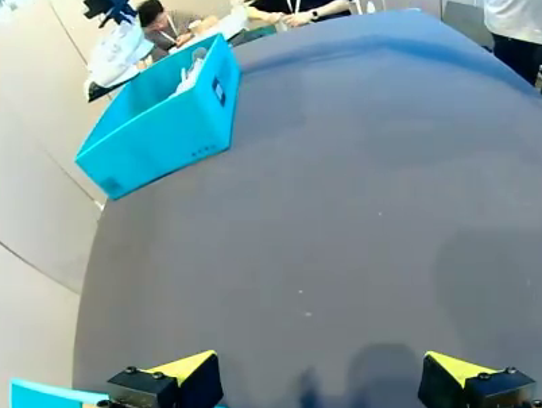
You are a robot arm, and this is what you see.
the point at (208, 156) observed depth	519 millimeters.
estimated 3D distance, the point at (147, 130) to the point at (529, 264)	583 millimeters.
distance from camera to the point at (417, 314)	235 millimeters.
